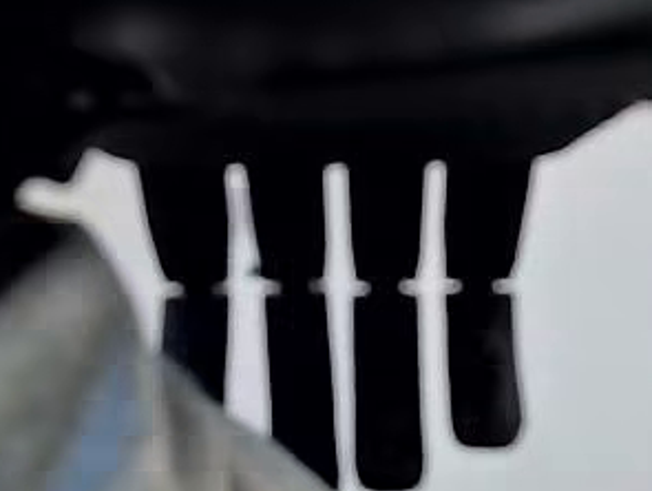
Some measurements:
Input: The point at 29,277 is how far from the camera in cm? Roughly is fine. Number only.
Output: 7
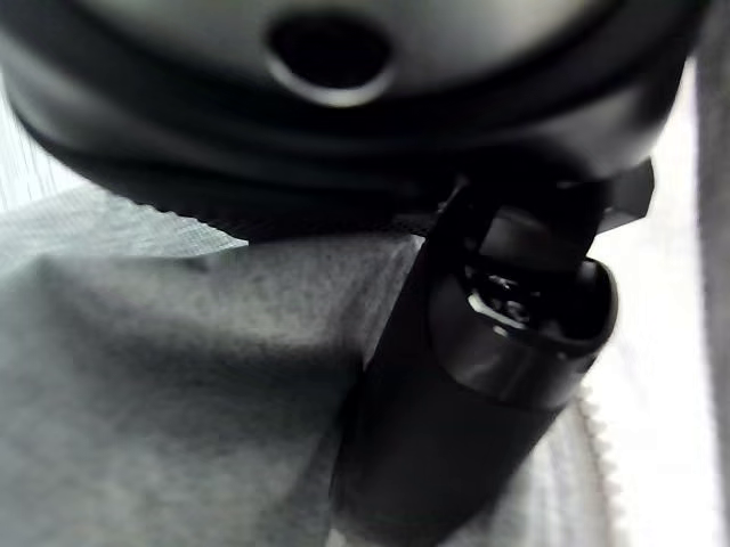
Input: The point at 537,467 is how far from the camera in cm? Roughly is fine. Number only.
Output: 9
